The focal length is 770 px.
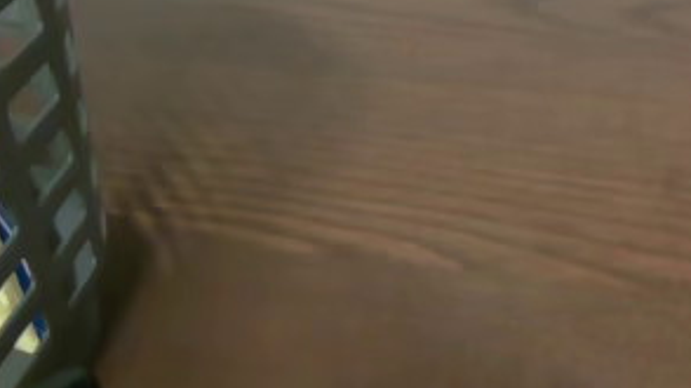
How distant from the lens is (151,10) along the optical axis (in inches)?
20.86

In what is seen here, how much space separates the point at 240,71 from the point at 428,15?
131 millimetres

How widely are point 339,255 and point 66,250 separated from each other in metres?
0.113

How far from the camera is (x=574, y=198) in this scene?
35.5cm

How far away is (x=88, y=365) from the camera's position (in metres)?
0.309

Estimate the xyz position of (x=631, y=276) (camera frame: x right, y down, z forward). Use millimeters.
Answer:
(122, 36, 315)

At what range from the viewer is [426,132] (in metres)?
0.404

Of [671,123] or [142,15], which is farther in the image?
[142,15]

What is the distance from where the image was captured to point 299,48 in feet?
1.573

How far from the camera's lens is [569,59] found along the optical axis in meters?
0.449

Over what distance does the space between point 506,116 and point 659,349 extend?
0.537 feet

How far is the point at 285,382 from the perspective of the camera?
29.4 cm

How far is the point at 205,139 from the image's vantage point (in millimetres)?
413

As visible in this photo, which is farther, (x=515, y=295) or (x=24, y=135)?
(x=515, y=295)

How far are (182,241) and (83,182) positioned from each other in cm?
9.0

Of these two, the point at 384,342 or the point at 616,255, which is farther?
the point at 616,255

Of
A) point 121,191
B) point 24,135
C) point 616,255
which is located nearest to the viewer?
point 24,135

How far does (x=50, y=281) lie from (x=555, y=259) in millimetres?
196

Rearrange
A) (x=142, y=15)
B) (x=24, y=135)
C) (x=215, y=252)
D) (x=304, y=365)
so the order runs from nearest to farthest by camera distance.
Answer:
(x=24, y=135)
(x=304, y=365)
(x=215, y=252)
(x=142, y=15)

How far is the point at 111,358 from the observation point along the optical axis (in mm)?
311

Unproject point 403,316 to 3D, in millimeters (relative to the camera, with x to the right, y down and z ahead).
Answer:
(24, 49, 313)

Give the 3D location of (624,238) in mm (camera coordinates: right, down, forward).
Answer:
(126, 20, 332)

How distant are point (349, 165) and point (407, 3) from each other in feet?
0.580
